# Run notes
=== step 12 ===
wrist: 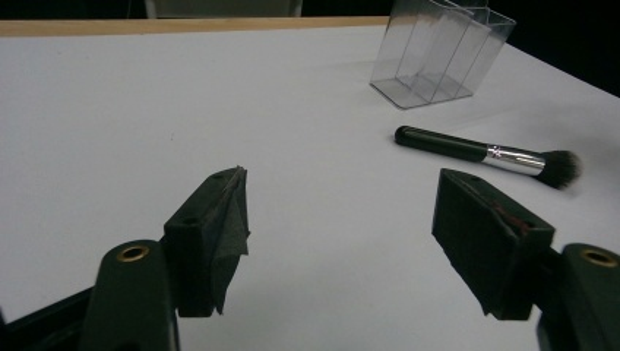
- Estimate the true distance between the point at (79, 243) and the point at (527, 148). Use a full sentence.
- Measured point to point, the point at (79, 243) and the point at (527, 148) are 383 mm apart.
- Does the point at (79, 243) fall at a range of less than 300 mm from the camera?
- yes
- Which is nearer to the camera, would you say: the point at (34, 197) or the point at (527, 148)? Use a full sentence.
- Of the point at (34, 197) and the point at (527, 148), the shallower in depth is the point at (34, 197).
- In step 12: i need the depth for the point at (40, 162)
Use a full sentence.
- The distance from the camera to the point at (40, 162) is 198 mm.
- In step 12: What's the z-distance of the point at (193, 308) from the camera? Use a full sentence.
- The z-distance from the camera to the point at (193, 308) is 74 mm.
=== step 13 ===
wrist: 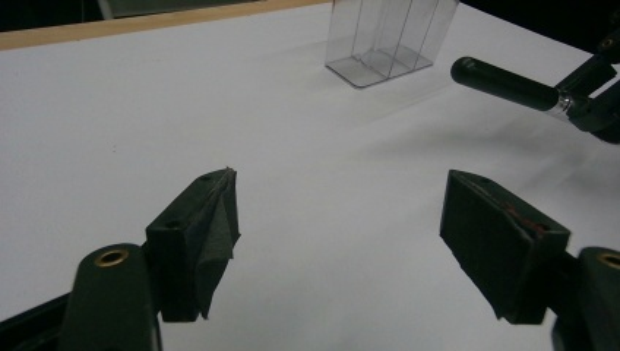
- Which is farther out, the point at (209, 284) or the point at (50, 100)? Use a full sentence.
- Out of the point at (209, 284) and the point at (50, 100), the one further from the camera is the point at (50, 100).
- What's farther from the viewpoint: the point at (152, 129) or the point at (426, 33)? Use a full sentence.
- Between the point at (152, 129) and the point at (426, 33), the more distant from the lens is the point at (426, 33).
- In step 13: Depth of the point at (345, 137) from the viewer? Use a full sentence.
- From the lens, the point at (345, 137) is about 263 mm away.
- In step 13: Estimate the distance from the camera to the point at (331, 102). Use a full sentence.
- From the lens, the point at (331, 102) is about 298 mm away.
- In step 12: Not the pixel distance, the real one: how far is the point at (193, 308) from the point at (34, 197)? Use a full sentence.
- Measured in 3D, the distance from the point at (193, 308) to the point at (34, 197) is 169 mm.
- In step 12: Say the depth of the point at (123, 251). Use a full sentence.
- The distance from the camera to the point at (123, 251) is 68 mm.
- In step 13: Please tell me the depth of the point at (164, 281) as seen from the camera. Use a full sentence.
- The depth at the point at (164, 281) is 68 mm.
